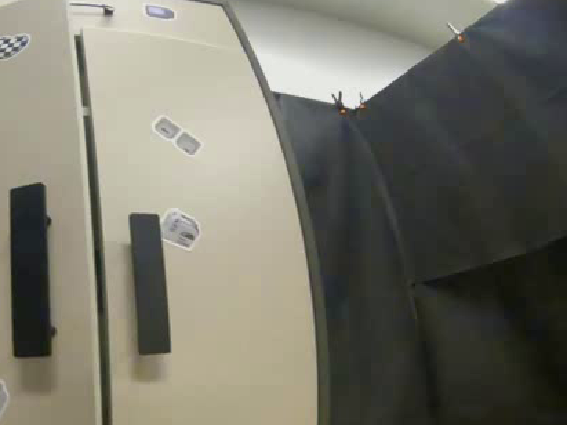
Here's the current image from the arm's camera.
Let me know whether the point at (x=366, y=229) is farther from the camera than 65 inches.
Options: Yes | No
No
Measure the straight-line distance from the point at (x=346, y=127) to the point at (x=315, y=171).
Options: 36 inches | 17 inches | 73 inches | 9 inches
9 inches
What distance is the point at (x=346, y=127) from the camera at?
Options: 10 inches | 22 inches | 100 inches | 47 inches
47 inches
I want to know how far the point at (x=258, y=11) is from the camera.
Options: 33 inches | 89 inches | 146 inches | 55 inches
89 inches
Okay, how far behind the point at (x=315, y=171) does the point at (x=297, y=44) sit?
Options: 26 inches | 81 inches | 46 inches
46 inches
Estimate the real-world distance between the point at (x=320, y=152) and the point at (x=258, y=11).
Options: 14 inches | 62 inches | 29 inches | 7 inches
62 inches
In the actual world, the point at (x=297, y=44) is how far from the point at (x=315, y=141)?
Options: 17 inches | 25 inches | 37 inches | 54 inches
54 inches
